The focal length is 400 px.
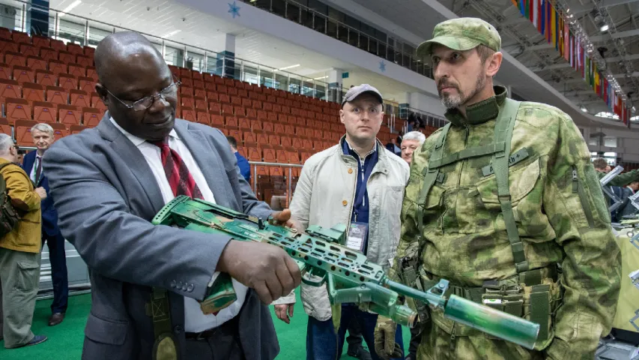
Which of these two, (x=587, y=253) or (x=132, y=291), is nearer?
(x=132, y=291)

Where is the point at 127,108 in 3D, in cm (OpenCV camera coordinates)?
(-51, -19, 106)

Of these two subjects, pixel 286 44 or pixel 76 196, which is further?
pixel 286 44

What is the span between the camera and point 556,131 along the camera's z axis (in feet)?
4.38

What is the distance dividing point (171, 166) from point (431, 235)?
978mm

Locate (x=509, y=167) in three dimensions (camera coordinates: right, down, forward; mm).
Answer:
(643, -42, 1352)

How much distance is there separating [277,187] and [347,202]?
3.86 m

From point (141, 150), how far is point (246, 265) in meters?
0.53

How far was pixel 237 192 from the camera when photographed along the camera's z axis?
4.45 feet

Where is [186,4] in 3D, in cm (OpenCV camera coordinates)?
(-339, -447, 1012)

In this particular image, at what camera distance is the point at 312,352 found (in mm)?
2127

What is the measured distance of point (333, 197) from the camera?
2209 millimetres

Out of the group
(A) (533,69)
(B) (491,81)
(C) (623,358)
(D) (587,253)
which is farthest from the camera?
(A) (533,69)

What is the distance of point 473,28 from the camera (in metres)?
1.42

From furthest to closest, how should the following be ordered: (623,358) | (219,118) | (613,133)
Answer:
(613,133), (219,118), (623,358)

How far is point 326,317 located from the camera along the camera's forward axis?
2.07 meters

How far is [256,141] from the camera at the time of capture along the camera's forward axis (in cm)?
966

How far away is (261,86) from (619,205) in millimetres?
9606

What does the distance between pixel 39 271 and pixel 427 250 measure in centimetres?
318

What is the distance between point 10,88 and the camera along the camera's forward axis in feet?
22.3

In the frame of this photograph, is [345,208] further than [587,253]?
Yes

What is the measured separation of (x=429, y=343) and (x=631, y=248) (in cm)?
256

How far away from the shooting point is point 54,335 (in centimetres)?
321
